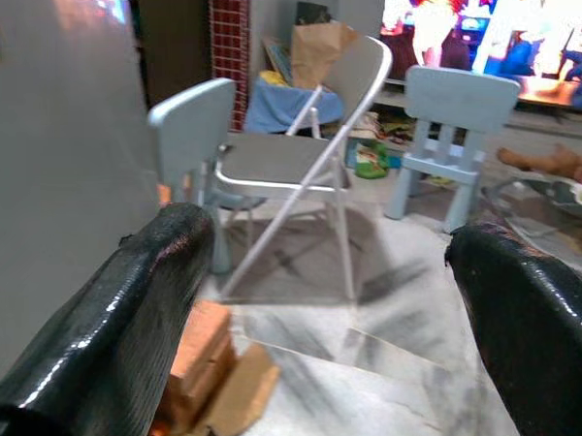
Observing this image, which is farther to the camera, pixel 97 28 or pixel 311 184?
pixel 311 184

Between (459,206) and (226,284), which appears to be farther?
(459,206)

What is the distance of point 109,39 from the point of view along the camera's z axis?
1.611ft

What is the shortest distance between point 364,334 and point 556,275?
1046 millimetres

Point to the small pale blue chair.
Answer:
[454,101]

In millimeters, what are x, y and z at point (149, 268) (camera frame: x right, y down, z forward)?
(-25, 9, 68)

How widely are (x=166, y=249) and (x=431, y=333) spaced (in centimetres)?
112.7

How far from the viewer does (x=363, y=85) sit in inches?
35.46

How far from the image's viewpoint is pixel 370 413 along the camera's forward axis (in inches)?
34.56

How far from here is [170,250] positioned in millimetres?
76

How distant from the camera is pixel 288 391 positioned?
90.7 centimetres

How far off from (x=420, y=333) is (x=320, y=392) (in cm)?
34.2

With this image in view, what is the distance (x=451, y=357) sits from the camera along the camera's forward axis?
101.8 centimetres

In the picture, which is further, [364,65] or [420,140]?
[420,140]

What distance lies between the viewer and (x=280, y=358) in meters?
0.976

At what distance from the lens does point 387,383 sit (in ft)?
3.085

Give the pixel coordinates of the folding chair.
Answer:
[295,159]

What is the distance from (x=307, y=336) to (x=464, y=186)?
2.624 feet

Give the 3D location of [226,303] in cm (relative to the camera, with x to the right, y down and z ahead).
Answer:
(-18.3, 24.4, 111.3)
